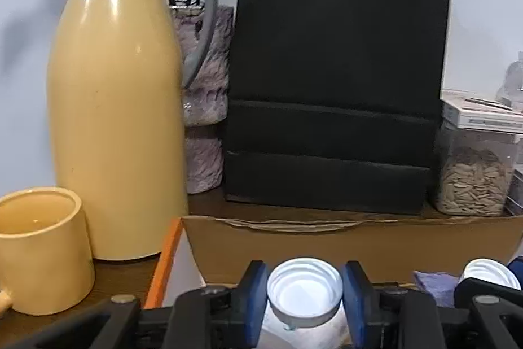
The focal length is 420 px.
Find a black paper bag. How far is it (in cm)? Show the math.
Location: (337, 81)
Opposite edges: (229, 69), (442, 84)
Span in pixels = √((442 − 229)² + (84 − 69)²) = 214 px
Real span ≈ 25.2 cm
Distance = focal length × real span / span in pixels = 420 × 25.2 / 214 = 49.5 cm
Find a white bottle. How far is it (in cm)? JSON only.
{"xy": [304, 287], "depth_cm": 14.6}
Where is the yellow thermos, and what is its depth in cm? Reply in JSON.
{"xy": [114, 116], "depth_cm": 33.1}
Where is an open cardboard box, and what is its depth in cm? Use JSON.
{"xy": [354, 236], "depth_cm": 34.2}
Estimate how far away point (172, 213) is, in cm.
39.8
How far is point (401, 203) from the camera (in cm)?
51.9
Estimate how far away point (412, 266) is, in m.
0.361
